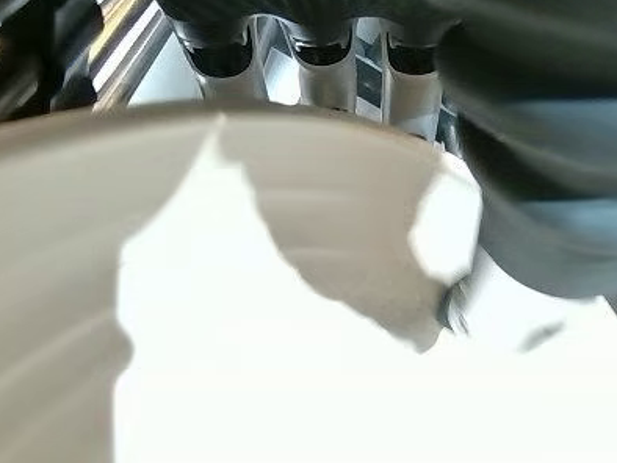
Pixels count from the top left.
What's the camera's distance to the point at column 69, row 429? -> 87 mm
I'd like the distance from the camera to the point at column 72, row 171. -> 70 mm
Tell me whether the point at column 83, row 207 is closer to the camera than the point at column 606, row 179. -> No
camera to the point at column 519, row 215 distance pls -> 64 mm
